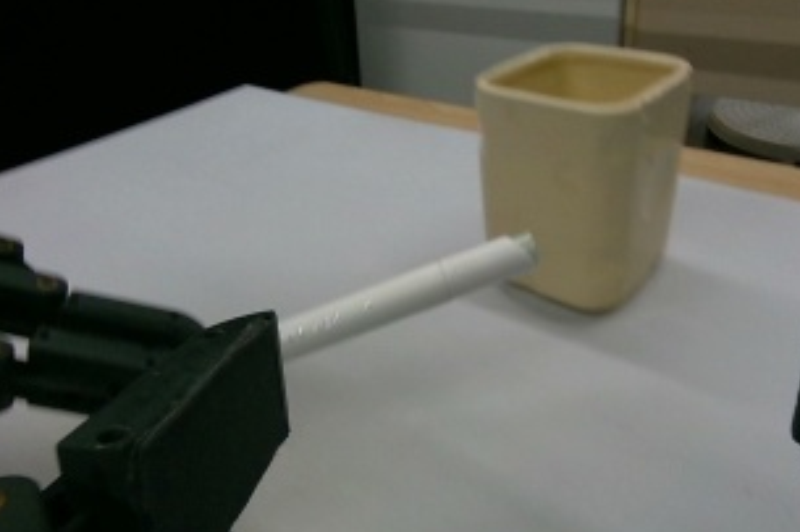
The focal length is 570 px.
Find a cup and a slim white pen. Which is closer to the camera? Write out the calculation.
Cup: at (562, 114), depth ≈ 23.1 cm
Slim white pen: at (473, 268), depth ≈ 17.5 cm
Compare the depths: 17.5 < 23.1
Answer: slim white pen
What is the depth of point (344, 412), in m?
0.25
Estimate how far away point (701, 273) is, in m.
0.31
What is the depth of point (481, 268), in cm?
17.5
